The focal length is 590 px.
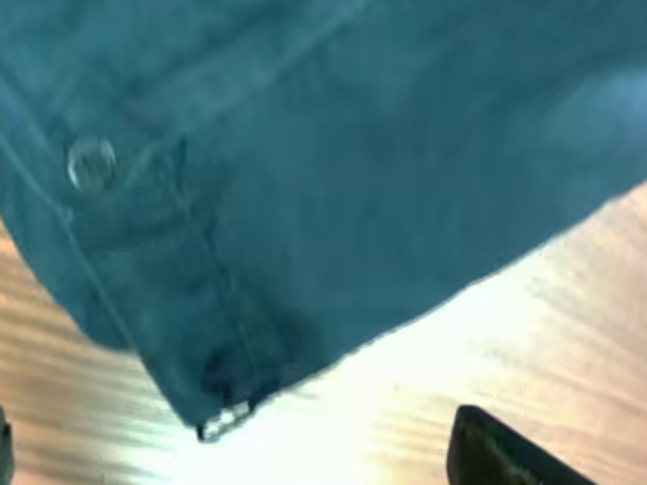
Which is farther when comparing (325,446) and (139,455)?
(325,446)

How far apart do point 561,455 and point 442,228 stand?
10.97 inches

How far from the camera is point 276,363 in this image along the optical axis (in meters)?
0.25

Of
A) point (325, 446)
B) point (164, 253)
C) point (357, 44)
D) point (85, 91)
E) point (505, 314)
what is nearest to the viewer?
point (85, 91)

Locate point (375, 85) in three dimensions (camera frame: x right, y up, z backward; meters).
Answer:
(0.020, 0.063, -0.239)

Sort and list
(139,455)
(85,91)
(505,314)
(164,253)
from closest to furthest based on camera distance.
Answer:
(85,91)
(164,253)
(139,455)
(505,314)

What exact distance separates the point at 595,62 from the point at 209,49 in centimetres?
17.2

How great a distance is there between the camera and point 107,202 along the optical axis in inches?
7.87

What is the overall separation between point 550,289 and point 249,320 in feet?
0.77

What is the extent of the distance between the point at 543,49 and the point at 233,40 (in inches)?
5.41

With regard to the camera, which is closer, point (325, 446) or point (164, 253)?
point (164, 253)

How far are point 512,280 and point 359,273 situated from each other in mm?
155

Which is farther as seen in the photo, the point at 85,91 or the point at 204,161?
the point at 204,161

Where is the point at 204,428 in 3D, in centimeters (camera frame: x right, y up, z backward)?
(-5.6, -8.6, -26.8)

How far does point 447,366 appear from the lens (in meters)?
0.36

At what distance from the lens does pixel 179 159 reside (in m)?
0.21

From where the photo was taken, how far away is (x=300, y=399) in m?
0.30

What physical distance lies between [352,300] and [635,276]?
0.28 meters

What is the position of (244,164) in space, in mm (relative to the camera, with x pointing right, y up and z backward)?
(-31, 30, -222)

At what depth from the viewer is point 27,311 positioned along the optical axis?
8.30 inches

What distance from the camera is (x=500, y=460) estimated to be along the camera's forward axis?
0.08 metres

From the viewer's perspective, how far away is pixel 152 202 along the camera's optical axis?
208mm

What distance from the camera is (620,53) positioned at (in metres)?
0.28
